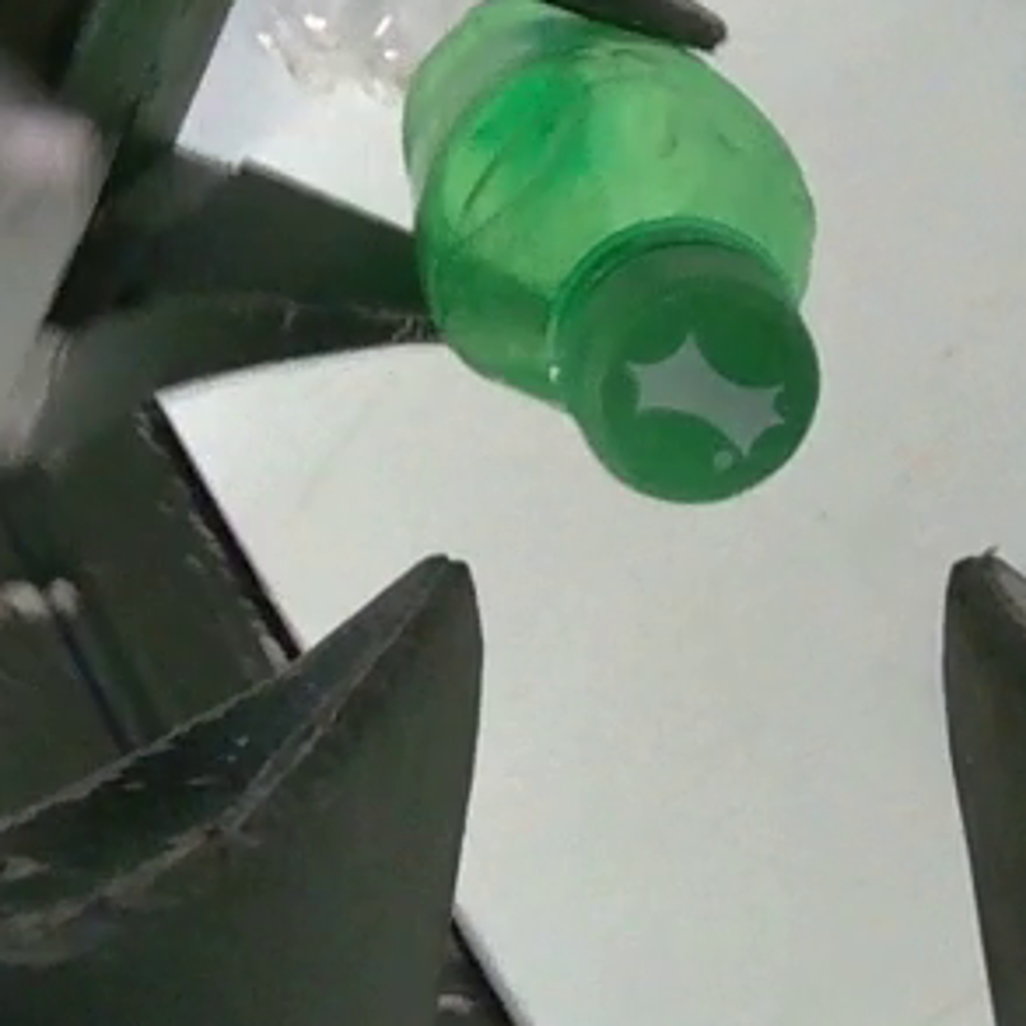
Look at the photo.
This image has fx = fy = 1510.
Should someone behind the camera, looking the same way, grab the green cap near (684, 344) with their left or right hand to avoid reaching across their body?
right
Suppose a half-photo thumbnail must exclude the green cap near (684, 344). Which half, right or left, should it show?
left
